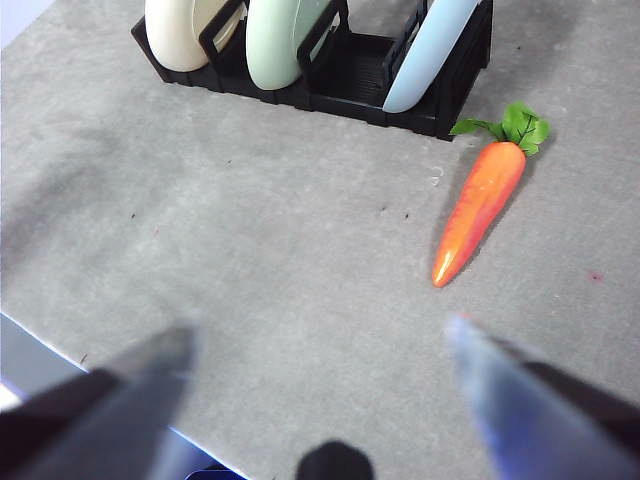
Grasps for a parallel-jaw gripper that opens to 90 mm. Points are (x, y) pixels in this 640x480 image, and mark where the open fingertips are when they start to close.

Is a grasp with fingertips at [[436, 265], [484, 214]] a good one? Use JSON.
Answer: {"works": false, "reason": "too_narrow"}

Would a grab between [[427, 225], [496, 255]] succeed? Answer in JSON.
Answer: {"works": true}

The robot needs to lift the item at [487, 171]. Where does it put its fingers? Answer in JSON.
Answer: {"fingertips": [[443, 209], [503, 233]]}

